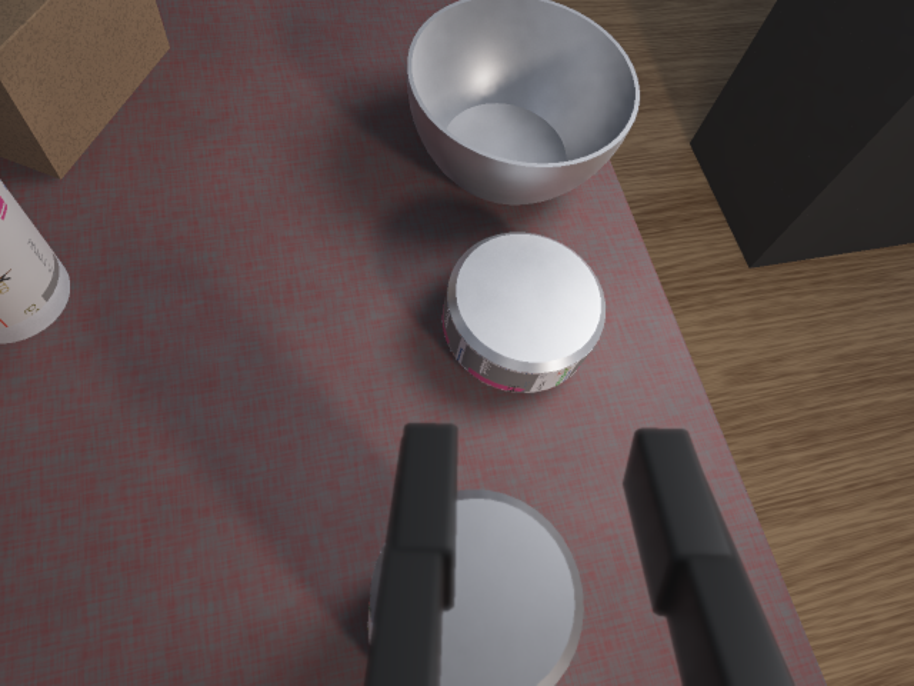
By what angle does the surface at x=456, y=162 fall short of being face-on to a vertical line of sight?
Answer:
80°
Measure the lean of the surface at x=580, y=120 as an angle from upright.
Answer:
31°
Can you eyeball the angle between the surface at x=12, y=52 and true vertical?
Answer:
1°
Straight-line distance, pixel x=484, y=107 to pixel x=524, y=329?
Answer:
7 inches
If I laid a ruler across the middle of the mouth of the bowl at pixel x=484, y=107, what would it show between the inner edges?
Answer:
5 inches
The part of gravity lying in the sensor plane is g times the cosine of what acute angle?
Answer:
63°
